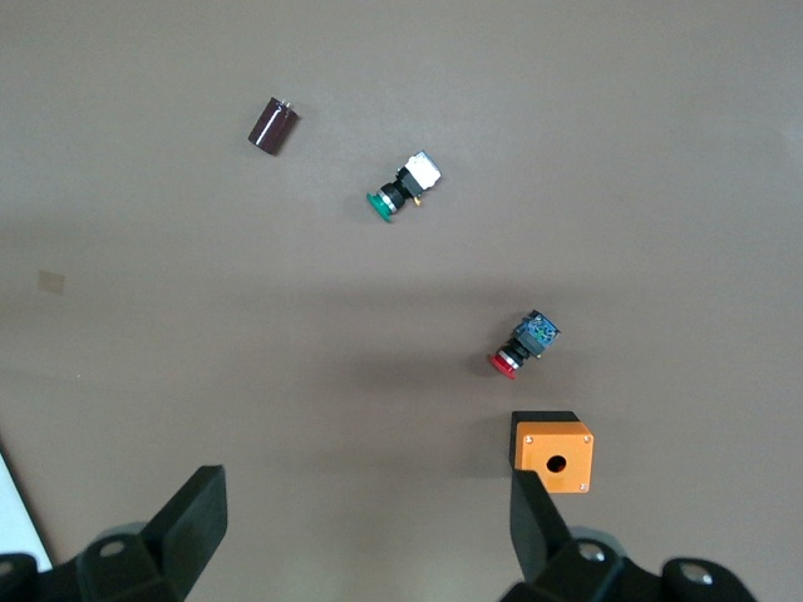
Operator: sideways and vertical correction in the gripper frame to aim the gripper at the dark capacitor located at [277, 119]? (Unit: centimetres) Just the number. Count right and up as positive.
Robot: -11.6, 20.8
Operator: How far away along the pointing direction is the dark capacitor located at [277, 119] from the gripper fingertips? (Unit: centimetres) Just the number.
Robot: 36.2
